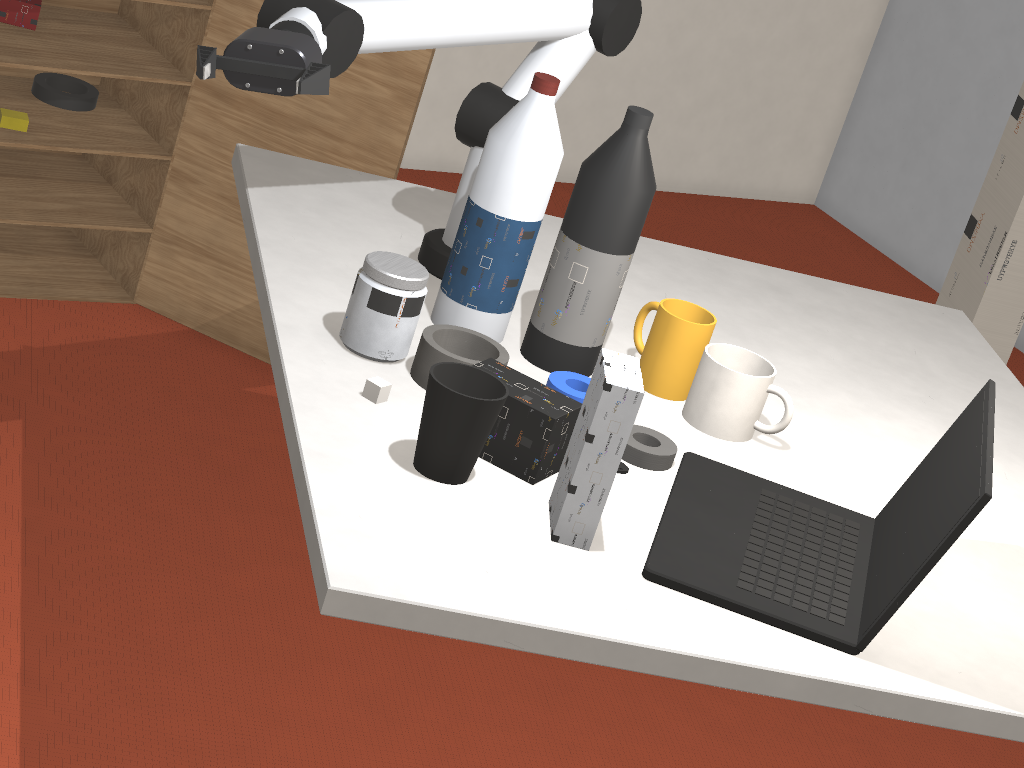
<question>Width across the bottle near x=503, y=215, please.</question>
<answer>0.3 ft.</answer>
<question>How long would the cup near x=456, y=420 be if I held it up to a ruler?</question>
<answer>0.4 ft.</answer>
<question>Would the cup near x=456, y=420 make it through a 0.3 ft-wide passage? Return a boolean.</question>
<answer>True</answer>
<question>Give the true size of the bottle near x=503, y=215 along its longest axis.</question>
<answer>1.0 ft.</answer>
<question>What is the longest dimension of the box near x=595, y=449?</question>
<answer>0.6 ft.</answer>
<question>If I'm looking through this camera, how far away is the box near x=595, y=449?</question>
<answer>8.1 ft.</answer>
